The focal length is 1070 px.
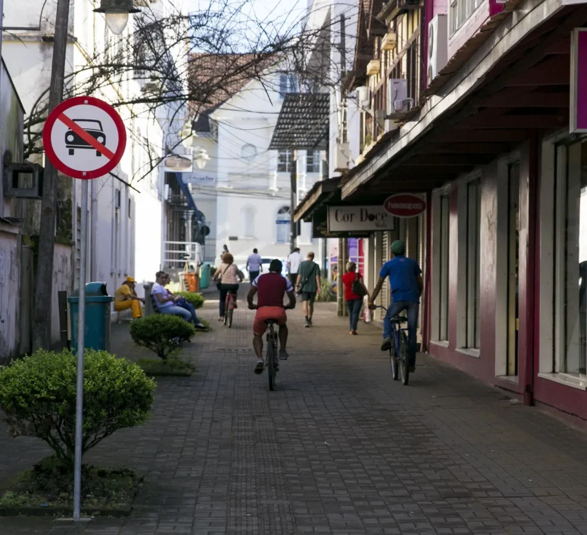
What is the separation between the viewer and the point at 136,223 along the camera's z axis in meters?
35.2

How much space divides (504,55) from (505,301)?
6400 mm

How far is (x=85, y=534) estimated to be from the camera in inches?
236

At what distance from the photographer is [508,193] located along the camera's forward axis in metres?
13.7

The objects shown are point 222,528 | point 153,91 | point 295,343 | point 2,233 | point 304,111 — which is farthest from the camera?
point 304,111

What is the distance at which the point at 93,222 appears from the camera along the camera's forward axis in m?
23.8

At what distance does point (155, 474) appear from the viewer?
777cm

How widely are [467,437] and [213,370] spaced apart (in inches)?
255

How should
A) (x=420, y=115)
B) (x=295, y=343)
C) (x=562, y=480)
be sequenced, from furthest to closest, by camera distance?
(x=295, y=343) → (x=420, y=115) → (x=562, y=480)

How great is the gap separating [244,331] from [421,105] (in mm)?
13085

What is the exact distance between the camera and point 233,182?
7594 cm

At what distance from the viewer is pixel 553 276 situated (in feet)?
37.7

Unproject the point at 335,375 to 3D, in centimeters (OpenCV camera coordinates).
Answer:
(58, 151, 1495)

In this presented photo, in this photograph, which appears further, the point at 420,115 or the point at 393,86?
the point at 393,86

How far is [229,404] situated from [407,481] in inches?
175

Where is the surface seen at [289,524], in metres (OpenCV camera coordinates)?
(-0.02, 1.52, 6.29)

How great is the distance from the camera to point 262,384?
44.9 feet

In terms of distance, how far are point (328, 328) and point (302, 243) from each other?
50.4 meters

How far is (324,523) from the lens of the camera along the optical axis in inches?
249

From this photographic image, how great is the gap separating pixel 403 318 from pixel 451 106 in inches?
190

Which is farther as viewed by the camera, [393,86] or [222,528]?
[393,86]

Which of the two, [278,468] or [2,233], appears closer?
[278,468]

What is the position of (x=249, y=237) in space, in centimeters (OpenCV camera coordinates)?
(-316, -212, 7638)
